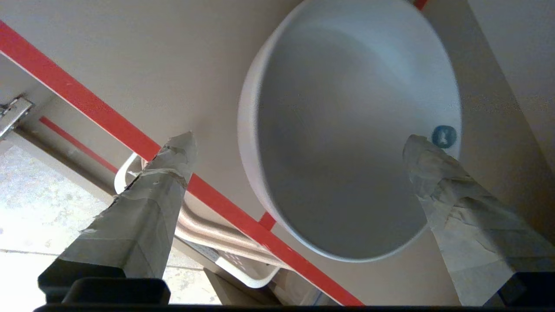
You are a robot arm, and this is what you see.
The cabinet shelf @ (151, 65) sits 13.0 cm from the camera.
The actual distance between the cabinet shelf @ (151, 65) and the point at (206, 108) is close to 3.2 cm.
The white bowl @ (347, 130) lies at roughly 15.9 cm from the camera.
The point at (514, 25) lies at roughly 22.9 cm from the camera.
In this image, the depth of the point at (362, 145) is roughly 15.8 cm.
